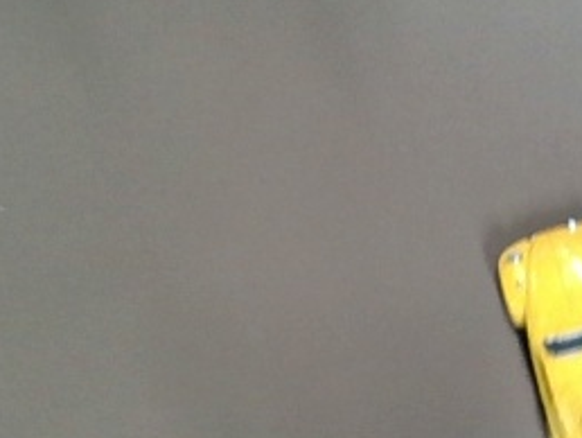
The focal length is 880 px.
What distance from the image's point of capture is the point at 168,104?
0.36 metres

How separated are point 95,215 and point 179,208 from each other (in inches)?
1.39

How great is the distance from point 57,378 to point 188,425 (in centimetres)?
5.9

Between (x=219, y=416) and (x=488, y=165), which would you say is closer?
(x=488, y=165)

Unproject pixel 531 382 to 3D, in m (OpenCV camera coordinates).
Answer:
(0.097, 0.066, 0.340)

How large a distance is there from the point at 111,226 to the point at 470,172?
148mm

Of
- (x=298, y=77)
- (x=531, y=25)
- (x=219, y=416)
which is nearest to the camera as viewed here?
(x=531, y=25)

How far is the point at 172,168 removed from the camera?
36.4cm

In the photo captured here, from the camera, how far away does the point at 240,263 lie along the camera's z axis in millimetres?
362

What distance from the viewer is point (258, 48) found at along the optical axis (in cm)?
35.1

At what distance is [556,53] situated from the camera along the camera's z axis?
32.4cm

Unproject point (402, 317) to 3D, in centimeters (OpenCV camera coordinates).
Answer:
(4.5, 4.0, 34.9)

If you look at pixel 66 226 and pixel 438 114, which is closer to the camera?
pixel 438 114

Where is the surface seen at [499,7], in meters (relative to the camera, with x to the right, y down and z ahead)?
(0.080, -0.081, 0.328)

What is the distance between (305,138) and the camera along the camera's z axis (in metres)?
0.35

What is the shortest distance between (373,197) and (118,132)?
106 millimetres

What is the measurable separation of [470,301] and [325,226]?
0.213 ft

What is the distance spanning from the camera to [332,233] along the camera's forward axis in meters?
0.35

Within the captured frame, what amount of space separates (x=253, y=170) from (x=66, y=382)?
0.12 metres

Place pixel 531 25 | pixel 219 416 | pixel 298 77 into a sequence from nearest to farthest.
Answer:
pixel 531 25, pixel 298 77, pixel 219 416

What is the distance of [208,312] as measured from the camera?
1.204 ft

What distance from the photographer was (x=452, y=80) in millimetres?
335

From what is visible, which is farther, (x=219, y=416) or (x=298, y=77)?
(x=219, y=416)
